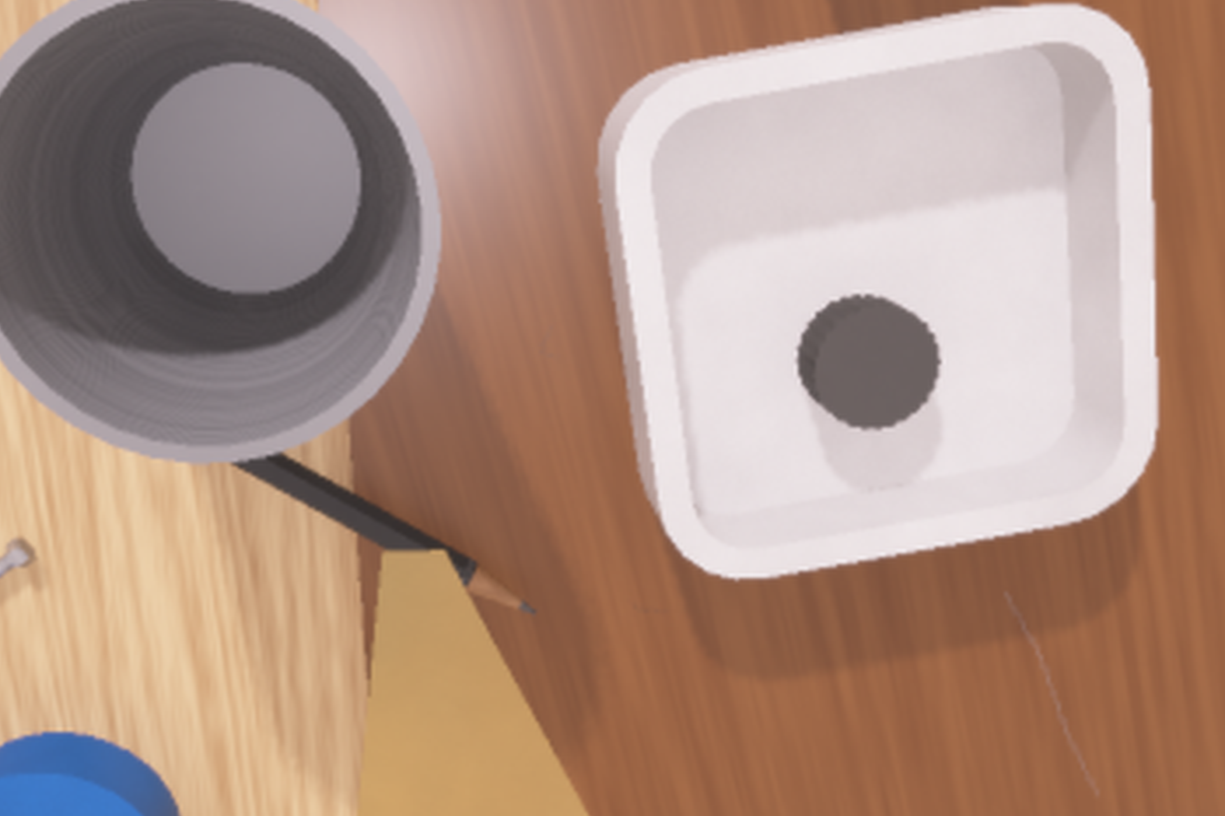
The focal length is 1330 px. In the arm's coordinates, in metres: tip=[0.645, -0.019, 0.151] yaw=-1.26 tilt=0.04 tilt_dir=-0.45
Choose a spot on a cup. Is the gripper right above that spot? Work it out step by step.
Cup: pixel (194, 218)
Going straight down, the gripper lands at: (204, 404)
Gap right in the image ≈ -0.009 m
Gap up in the image ≈ 0.026 m
Image right, in the arm's axes = (cos(yaw), sin(yaw)) = (cos(-1.26), sin(-1.26)) = (0.306, -0.952)
Image up, in the arm's axes = (-sin(yaw), cos(yaw)) = (0.952, 0.306)
Move = gap right * image right + gap up * image up = -0.009 * (0.306, -0.952) + 0.026 * (0.952, 0.306) = (0.022, 0.017) m
Goal = tip + move = (0.645, -0.019) + (0.022, 0.017) = (0.667, -0.002) m
Distance to move = sqrt(0.022^2 + 0.017^2) = 0.028 m
Lined up (within 0.02 m)? 0.028 >= 0.02, so no
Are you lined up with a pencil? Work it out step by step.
Pencil: pixel (369, 520)
Going straight down, the gripper lands at: (204, 404)
Gap right in the image ≈ 0.028 m
Gap up in the image ≈ -0.043 m
Image right, in the arm's axes = (cos(yaw), sin(yaw)) = (cos(-1.26), sin(-1.26)) = (0.306, -0.952)
Image up, in the arm's axes = (-sin(yaw), cos(yaw)) = (0.952, 0.306)
Move = gap right * image right + gap up * image up = 0.028 * (0.306, -0.952) + (-0.043) * (0.952, 0.306) = (-0.032, -0.040) m
Goal = tip + move = (0.645, -0.019) + (-0.032, -0.040) = (0.613, -0.059) m
Distance to move = sqrt((-0.032)^2 + (-0.040)^2) = 0.051 m
Lined up (within 0.02 m)? 0.051 >= 0.02, so no
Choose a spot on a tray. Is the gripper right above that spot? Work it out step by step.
Tray: pixel (915, 222)
Going straight down, the gripper lands at: (204, 404)
Gap right in the image ≈ 0.152 m
Gap up in the image ≈ 0.024 m
Image right, in the arm's axes = (cos(yaw), sin(yaw)) = (cos(-1.26), sin(-1.26)) = (0.306, -0.952)
Image up, in the arm's axes = (-sin(yaw), cos(yaw)) = (0.952, 0.306)
Move = gap right * image right + gap up * image up = 0.152 * (0.306, -0.952) + 0.024 * (0.952, 0.306) = (0.069, -0.137) m
Goal = tip + move = (0.645, -0.019) + (0.069, -0.137) = (0.714, -0.156) m
Distance to move = sqrt(0.069^2 + (-0.137)^2) = 0.153 m
Lined up (within 0.02 m)? 0.153 >= 0.02, so no
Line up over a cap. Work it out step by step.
Cap: pixel (869, 362)
Going straight down, the gripper lands at: (204, 404)
Gap right in the image ≈ 0.138 m
Gap up in the image ≈ -0.004 m
Image right, in the arm's axes = (cos(yaw), sin(yaw)) = (cos(-1.26), sin(-1.26)) = (0.306, -0.952)
Image up, in the arm's axes = (-sin(yaw), cos(yaw)) = (0.952, 0.306)
Move = gap right * image right + gap up * image up = 0.138 * (0.306, -0.952) + (-0.004) * (0.952, 0.306) = (0.038, -0.133) m
Goal = tip + move = (0.645, -0.019) + (0.038, -0.133) = (0.683, -0.152) m
Distance to move = sqrt(0.038^2 + (-0.133)^2) = 0.138 m
Lined up already (within 0.02 m)? 0.138 >= 0.02, so no
